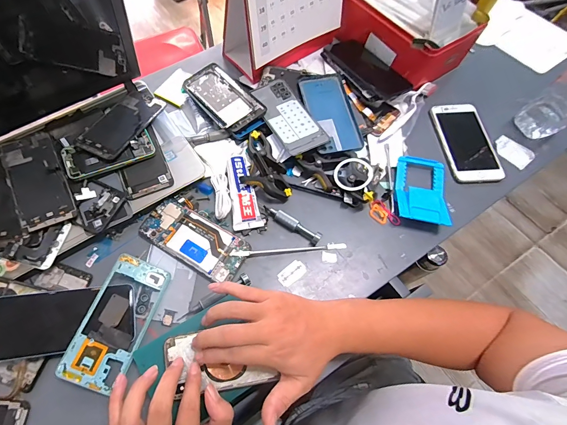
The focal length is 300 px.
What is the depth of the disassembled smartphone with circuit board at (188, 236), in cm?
43.7
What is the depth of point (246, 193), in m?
0.442
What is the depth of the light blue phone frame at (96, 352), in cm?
38.1
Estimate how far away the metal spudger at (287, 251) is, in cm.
43.1
